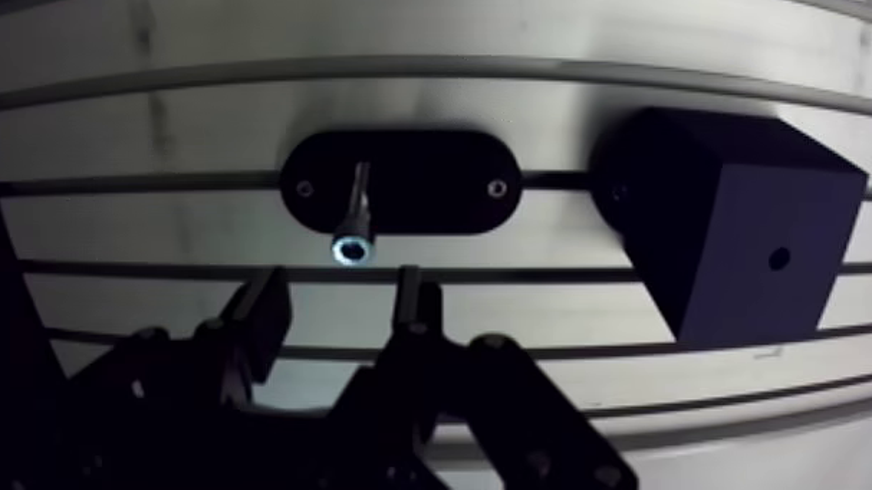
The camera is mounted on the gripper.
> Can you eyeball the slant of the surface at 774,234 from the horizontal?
2°
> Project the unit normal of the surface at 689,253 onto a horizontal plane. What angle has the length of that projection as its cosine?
4°
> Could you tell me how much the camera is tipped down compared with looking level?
61°
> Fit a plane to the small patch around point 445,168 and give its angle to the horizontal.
24°
